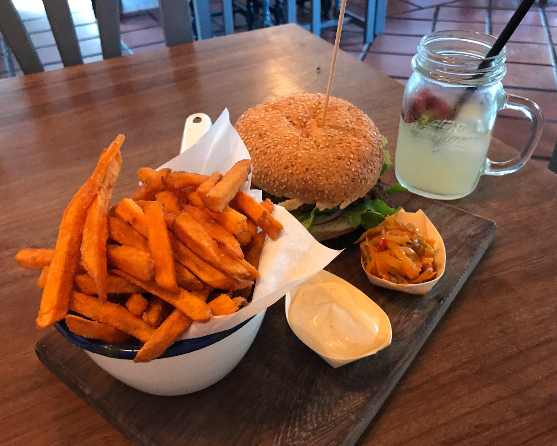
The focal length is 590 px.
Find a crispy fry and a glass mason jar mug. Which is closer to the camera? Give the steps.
Crispy fry: pixel (72, 243), depth ≈ 30.0 cm
Glass mason jar mug: pixel (456, 116), depth ≈ 46.9 cm
Compare the depths: 30.0 < 46.9
Answer: crispy fry
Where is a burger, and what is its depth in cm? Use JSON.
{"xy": [318, 162], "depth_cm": 44.8}
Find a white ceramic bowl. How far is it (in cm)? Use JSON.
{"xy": [176, 365], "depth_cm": 31.1}
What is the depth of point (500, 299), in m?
0.410
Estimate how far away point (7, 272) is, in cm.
42.8
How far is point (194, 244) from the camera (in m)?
0.306
